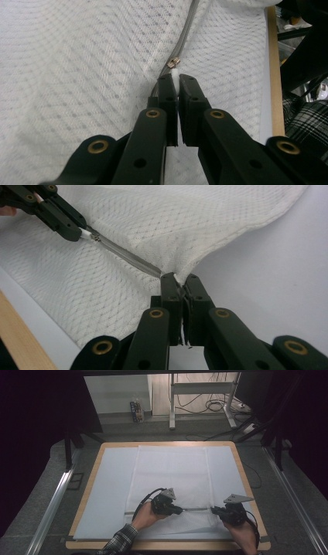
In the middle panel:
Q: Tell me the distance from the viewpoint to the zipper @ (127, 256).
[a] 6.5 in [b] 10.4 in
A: [a] 6.5 in
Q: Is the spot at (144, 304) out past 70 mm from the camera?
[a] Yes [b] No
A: [a] Yes
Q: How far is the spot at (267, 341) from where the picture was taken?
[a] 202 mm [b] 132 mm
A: [b] 132 mm
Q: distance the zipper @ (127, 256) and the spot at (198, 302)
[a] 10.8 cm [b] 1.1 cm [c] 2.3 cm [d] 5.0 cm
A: [a] 10.8 cm
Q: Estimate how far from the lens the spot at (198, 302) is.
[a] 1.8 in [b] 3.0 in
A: [b] 3.0 in
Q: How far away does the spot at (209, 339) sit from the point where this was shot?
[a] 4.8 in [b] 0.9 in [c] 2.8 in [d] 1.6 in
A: [c] 2.8 in
